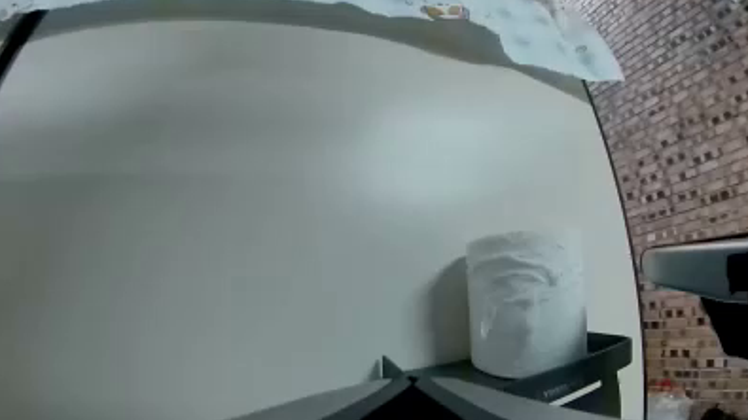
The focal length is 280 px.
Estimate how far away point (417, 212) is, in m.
0.262
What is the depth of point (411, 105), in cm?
28.9
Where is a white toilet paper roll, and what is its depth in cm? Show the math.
Pixel: (523, 277)
Edge pixels: (470, 307), (584, 301)
Size in the image = sqrt((584 - 470)**2 + (307 - 301)**2) = 114 px
Real size ~ 8.3 cm
Depth = focal length * real size / size in the image = 280 * 8.3 / 114 = 20.4 cm
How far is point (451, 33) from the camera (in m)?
0.328
